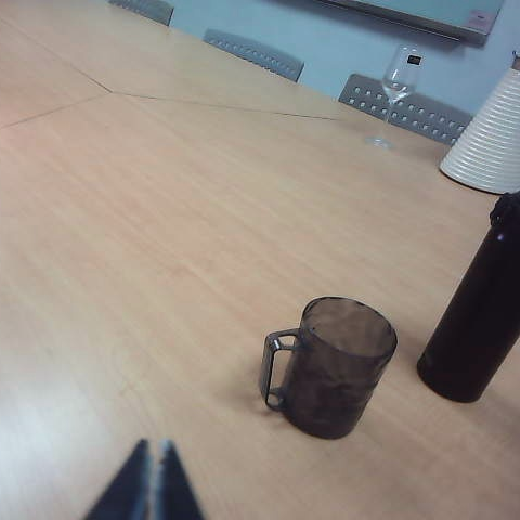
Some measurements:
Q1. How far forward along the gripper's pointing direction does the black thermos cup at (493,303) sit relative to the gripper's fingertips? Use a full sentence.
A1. Along the tool axis, the black thermos cup at (493,303) sits beyond the tool tip by 224 mm.

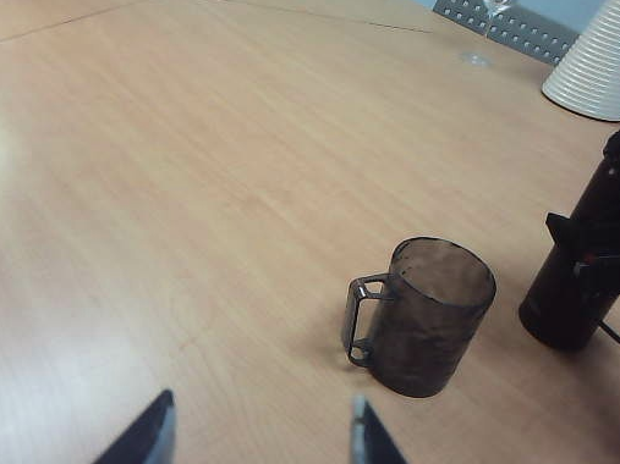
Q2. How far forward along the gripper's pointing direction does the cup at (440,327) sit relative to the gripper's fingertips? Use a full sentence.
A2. Along the tool axis, the cup at (440,327) sits beyond the tool tip by 143 mm.

